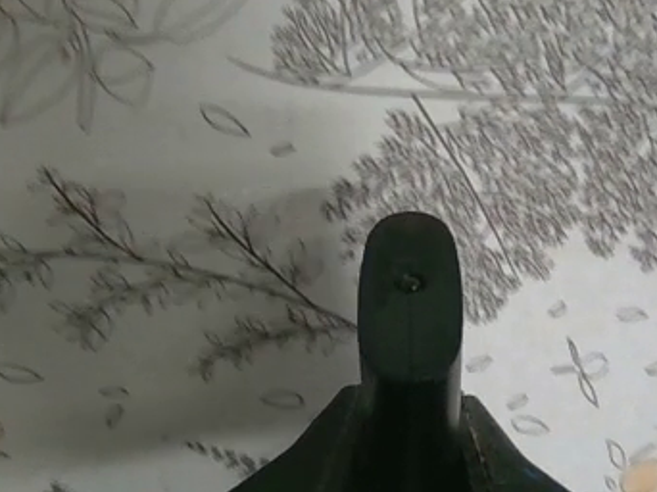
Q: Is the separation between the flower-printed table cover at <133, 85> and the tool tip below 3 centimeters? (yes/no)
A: no
